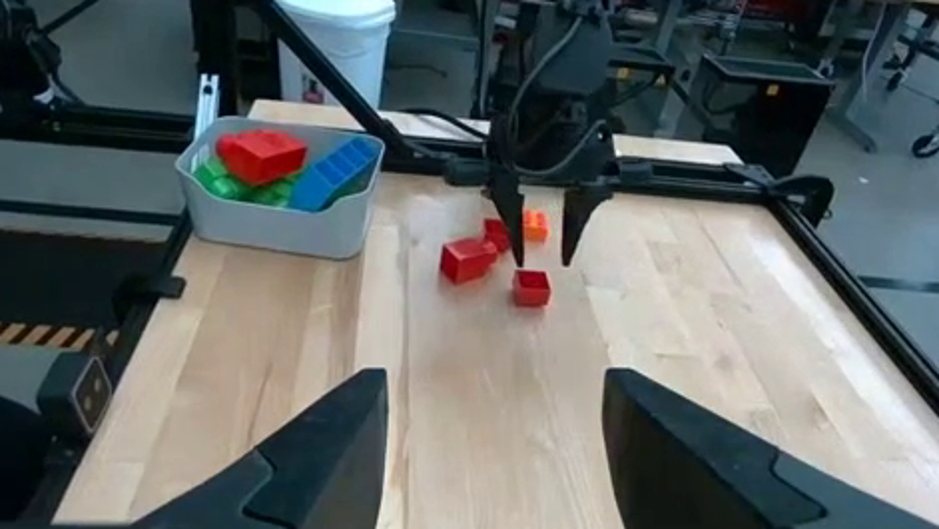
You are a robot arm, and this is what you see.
Is it left or right that the red block at (264,154) needs to move in order to be horizontally centred in the image?
A) right
B) left
A
Is the red block at (264,154) under 18 cm across?
A) Yes
B) No
A
For a robot that picked up the small orange block at (543,234), which way would it carry it to reach the red block at (264,154), left or right in the frame?
A) left
B) right
A
quick one: in the image, would the red block at (264,154) go down or up to get to the small orange block at (543,234)?
A) up
B) down
B
